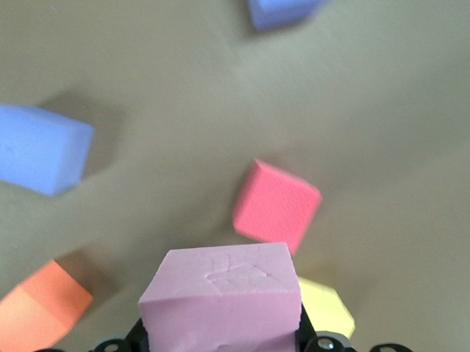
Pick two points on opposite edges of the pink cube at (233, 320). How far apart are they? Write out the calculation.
Real size ≈ 5.7 cm
Edge pixels: (144, 324), (298, 318)
Size in the image = √((298 - 144)² + (324 - 318)²) = 154 px
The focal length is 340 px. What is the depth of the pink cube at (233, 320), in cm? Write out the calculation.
Distance from the camera = focal length · real size / size in the image = 340 · 5.7 / 154 = 12.6 cm
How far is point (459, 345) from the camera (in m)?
0.414
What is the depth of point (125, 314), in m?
0.376
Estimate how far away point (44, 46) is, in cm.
31.4
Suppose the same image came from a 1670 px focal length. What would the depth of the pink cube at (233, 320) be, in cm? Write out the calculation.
Distance from the camera = focal length · real size / size in the image = 1670 · 5.7 / 154 = 61.8 cm
